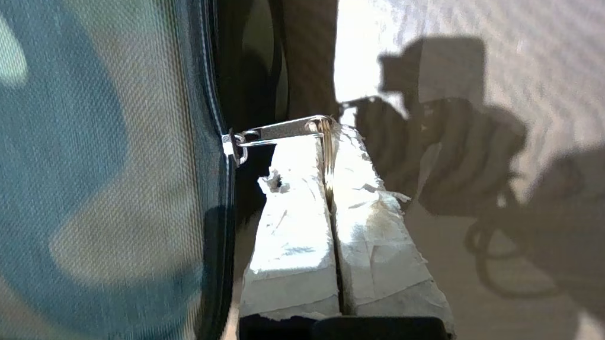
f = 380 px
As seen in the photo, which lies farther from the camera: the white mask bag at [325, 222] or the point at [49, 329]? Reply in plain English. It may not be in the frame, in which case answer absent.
absent
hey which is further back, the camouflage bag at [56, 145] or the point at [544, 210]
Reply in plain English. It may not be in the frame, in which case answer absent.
The point at [544, 210], it's more distant.
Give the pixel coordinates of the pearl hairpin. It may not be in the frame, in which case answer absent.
absent
